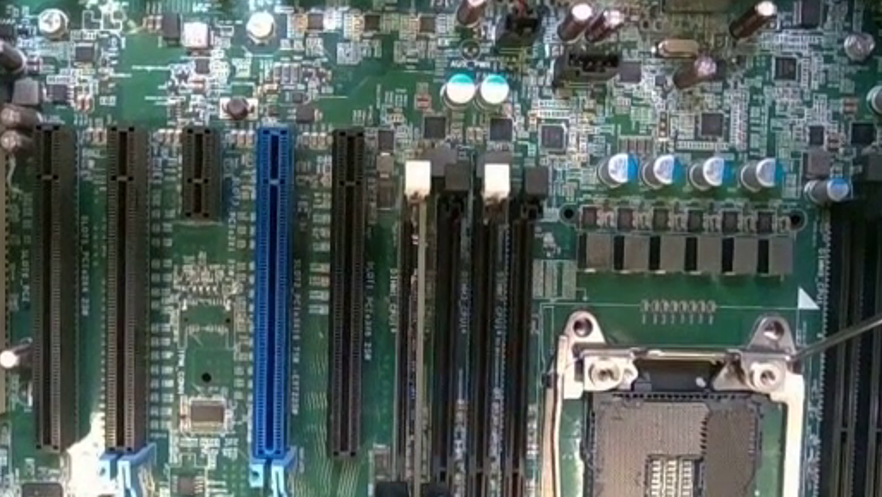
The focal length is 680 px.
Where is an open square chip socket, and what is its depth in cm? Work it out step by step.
Position in the image: (667, 478)
Endpoints: (548, 460), (802, 467)
Size in the image = √((802 - 548)² + (467 - 460)²) = 254 px
True size ≈ 7.6 cm
Distance = focal length × true size / size in the image = 680 × 7.6 / 254 = 20.3 cm
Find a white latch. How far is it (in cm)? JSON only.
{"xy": [415, 181], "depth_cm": 17.5}
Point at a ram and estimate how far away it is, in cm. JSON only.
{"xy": [415, 392], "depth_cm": 19.0}
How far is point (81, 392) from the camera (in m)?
0.194
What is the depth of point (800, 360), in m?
0.193
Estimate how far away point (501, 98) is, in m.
0.184
